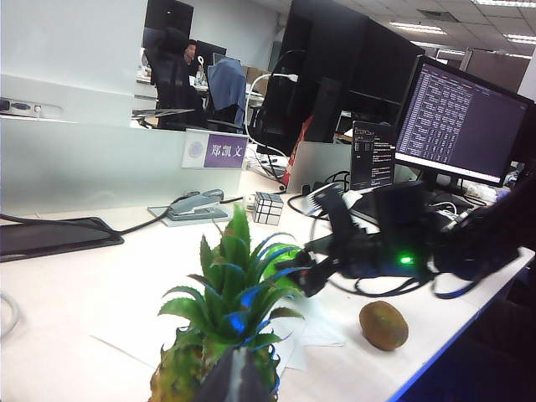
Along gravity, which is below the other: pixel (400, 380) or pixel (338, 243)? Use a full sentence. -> The one that's lower is pixel (400, 380).
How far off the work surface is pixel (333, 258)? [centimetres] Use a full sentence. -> Relative to the work surface, the height of pixel (333, 258) is 10.9 cm.
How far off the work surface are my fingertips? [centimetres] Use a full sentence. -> To bring its tips level with the work surface, the hand must descend 25.3 cm.
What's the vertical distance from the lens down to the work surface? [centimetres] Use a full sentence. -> The lens's height over the work surface is 32.0 cm.
